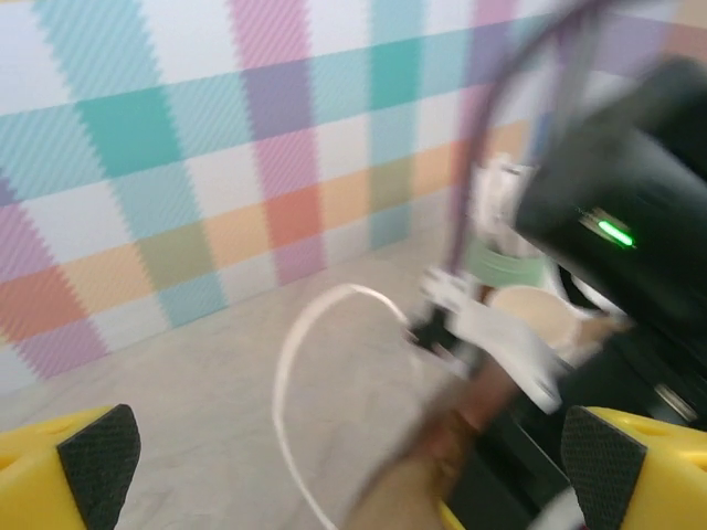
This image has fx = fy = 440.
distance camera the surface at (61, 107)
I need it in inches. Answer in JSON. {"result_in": 16.9}
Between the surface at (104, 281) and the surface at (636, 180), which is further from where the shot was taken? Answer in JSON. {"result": "surface at (104, 281)"}
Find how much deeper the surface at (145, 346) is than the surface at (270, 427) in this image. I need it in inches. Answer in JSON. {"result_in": 4.0}
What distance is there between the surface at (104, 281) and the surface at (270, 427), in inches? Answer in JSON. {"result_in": 11.1}
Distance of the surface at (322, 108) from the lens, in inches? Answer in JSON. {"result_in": 22.8}
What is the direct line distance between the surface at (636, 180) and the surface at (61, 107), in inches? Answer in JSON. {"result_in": 19.6}
